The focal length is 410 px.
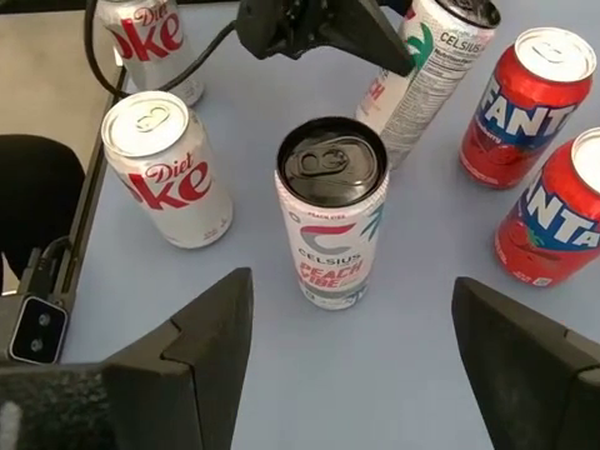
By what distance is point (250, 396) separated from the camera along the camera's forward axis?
0.291m

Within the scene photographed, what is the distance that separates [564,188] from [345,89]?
259 millimetres

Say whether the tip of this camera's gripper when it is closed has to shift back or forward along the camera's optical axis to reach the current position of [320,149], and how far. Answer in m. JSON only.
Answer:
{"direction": "forward", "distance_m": 0.092}

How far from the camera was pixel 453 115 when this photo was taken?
0.403m

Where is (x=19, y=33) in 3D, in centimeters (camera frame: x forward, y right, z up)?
(190.3, -127.1, 87.0)

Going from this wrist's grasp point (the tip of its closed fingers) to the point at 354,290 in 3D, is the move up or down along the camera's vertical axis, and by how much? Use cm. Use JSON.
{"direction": "down", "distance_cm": 2.7}

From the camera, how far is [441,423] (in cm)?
27.0

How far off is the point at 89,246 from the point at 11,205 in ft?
0.759

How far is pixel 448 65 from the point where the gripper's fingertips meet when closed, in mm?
187

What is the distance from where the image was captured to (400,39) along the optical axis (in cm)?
24.2

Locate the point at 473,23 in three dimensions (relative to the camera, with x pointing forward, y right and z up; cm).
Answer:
(21.6, 9.5, 11.0)

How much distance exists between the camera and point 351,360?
29.8cm

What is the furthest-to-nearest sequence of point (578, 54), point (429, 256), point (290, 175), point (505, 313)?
point (429, 256)
point (578, 54)
point (290, 175)
point (505, 313)

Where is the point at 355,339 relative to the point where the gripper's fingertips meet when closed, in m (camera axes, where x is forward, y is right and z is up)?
(0.197, 0.026, -0.067)

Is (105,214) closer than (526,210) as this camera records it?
No

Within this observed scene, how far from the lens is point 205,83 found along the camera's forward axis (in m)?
0.446

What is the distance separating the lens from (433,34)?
22.5cm

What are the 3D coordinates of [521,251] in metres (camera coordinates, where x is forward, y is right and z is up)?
(0.283, 0.159, -0.019)

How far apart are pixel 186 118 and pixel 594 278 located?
1.081ft

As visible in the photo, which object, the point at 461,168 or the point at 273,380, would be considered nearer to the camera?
the point at 273,380

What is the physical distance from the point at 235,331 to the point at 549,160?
0.789 feet

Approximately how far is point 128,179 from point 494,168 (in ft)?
0.924

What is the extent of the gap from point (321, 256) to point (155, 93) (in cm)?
15.8

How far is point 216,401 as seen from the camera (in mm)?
74

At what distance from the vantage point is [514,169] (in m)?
0.327

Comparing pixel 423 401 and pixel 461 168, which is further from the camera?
pixel 461 168

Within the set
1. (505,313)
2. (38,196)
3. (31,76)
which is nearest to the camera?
(505,313)
